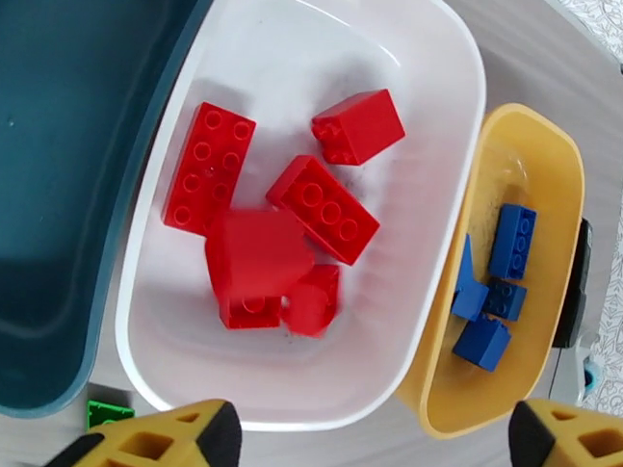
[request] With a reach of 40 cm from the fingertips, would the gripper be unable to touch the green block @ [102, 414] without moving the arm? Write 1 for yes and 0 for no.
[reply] 0
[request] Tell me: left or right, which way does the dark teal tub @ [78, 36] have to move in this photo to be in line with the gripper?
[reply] Right
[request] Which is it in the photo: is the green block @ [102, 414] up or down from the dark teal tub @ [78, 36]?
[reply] Down
